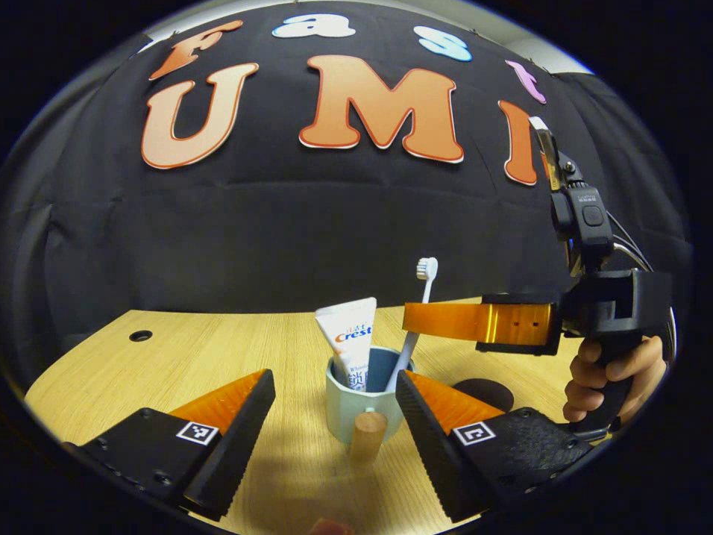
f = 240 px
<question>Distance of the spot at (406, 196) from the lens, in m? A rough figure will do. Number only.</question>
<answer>0.49</answer>
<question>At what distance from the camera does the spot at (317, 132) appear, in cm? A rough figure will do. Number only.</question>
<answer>41</answer>
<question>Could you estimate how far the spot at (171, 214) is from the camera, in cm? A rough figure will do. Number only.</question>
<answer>39</answer>
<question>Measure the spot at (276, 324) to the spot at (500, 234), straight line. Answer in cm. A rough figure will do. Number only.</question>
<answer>63</answer>
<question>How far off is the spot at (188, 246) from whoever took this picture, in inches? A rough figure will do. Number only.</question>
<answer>17</answer>
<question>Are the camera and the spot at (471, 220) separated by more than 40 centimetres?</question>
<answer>Yes</answer>
